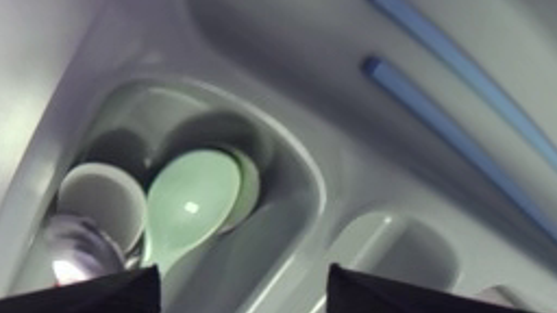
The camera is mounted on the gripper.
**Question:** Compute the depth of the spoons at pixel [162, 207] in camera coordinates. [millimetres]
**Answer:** Roughly 142 millimetres from the viewpoint.

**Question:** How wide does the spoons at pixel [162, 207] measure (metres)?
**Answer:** Just about 0.024 metres.

